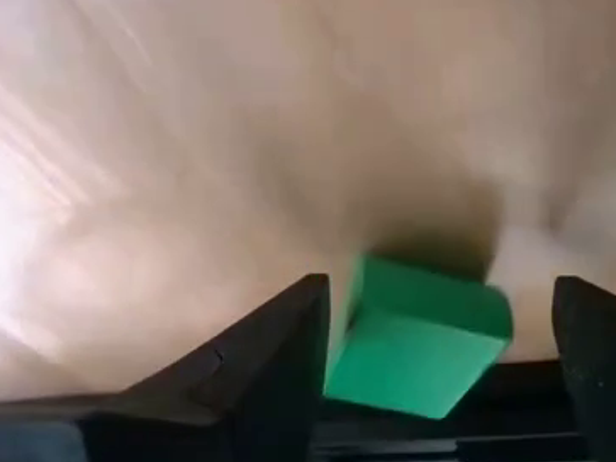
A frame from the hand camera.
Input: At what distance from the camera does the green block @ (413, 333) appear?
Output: 106 millimetres
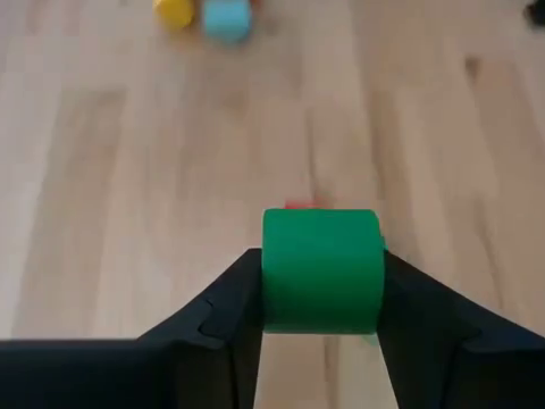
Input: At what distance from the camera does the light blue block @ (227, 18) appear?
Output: 294 millimetres
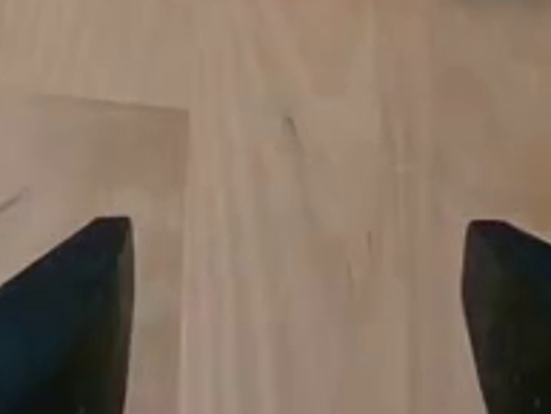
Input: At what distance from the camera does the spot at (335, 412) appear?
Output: 182 millimetres
